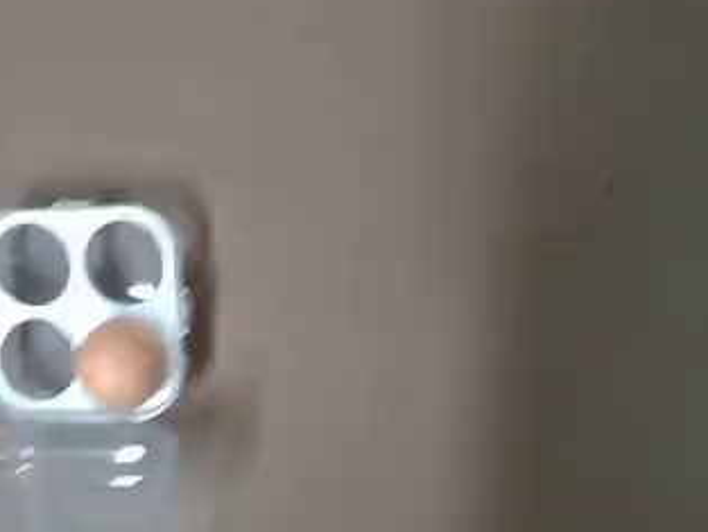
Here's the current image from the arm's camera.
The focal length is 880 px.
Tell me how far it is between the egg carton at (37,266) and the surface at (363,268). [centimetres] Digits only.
16
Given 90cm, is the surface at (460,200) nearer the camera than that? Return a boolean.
True
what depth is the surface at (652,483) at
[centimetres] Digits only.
44
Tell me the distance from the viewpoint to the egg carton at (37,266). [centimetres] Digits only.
42
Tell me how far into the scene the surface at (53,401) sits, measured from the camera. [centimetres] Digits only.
41
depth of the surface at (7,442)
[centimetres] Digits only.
42
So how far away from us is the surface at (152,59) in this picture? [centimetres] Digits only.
43
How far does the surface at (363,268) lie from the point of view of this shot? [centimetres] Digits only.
43
